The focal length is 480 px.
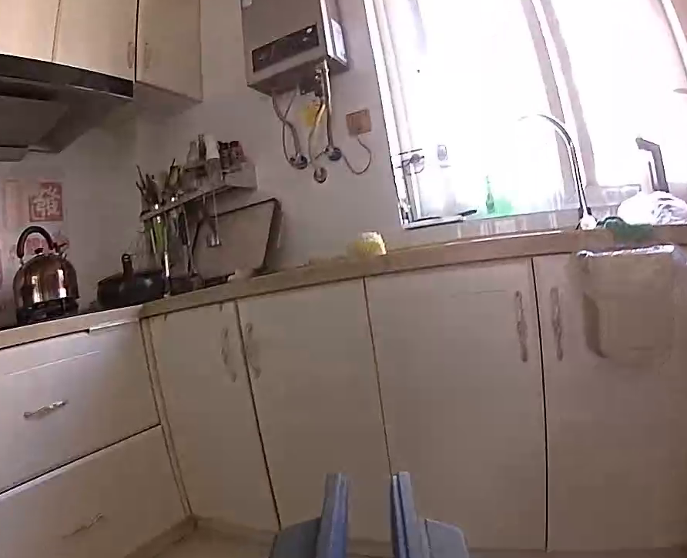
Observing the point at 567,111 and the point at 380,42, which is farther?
the point at 380,42

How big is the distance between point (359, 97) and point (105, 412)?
1336 mm

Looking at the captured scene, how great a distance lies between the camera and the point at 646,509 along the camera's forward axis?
790 mm

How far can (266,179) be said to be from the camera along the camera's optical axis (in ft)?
5.95

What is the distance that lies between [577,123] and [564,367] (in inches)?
37.38

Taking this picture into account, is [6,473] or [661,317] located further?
[6,473]

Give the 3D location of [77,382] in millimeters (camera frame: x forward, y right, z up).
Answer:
(1135, -736, -248)

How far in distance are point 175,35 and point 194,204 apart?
0.80m

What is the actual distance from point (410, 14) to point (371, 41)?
0.712 feet

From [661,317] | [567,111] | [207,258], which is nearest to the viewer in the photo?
[661,317]

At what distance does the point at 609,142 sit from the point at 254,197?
130.9 centimetres

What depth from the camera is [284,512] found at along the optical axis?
121.8 cm

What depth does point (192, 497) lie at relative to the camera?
1376 mm

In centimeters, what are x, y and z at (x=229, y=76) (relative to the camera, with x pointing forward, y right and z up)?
(187.6, -49.0, 88.8)

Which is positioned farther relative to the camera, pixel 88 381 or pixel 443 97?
pixel 443 97

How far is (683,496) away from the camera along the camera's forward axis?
75.0 cm

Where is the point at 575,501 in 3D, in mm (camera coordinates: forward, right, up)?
(866, 513, -471)

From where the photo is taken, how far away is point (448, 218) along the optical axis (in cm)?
156.3

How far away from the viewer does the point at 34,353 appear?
3.359ft

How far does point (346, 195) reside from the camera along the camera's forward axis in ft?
5.51

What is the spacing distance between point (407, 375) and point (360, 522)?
17.13 inches

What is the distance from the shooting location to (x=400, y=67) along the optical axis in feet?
5.47

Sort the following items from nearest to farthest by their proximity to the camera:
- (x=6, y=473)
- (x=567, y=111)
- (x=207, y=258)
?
(x=6, y=473), (x=567, y=111), (x=207, y=258)
